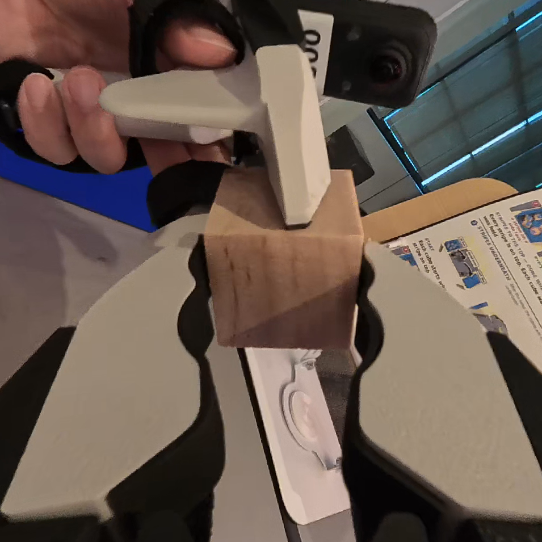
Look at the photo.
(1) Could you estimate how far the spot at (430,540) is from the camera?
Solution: 6.3 centimetres.
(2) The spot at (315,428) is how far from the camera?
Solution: 56.9 centimetres.
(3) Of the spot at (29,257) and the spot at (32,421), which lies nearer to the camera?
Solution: The spot at (32,421).
